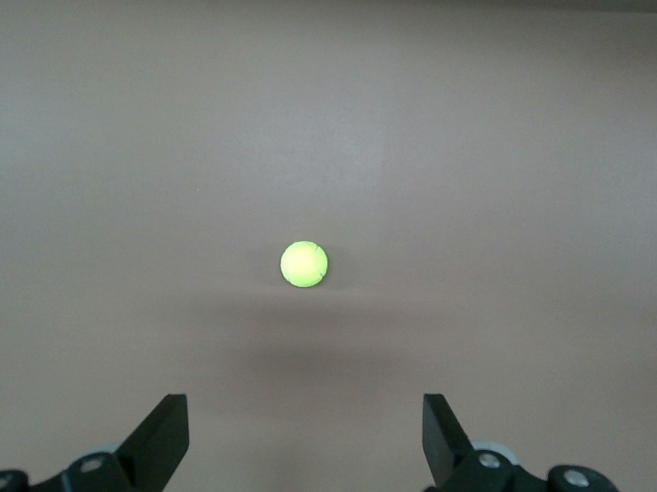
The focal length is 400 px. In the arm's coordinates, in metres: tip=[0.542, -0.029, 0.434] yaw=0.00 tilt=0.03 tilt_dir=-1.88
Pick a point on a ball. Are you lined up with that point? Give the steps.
Ball: pixel (305, 264)
Going straight down, the gripper lands at: (327, 257)
Gap right in the picture: about -0.030 m
Gap up in the picture: about -0.003 m
Picture right, in the arm's axes = (cos(yaw), sin(yaw)) = (cos(0.00), sin(0.00)) = (1.000, 0.000)
Picture up, in the arm's axes = (-sin(yaw), cos(yaw)) = (0.000, 1.000)
Move = gap right * picture right + gap up * picture up = -0.030 * (1.000, 0.000) + (-0.003) * (0.000, 1.000) = (-0.030, -0.003) m
New position = tip + move = (0.542, -0.029) + (-0.030, -0.003) = (0.512, -0.032) m
Distance to move = sqrt((-0.030)^2 + (-0.003)^2) = 0.030 m
Lined up (within 0.02 m)? 0.030 >= 0.02, so no
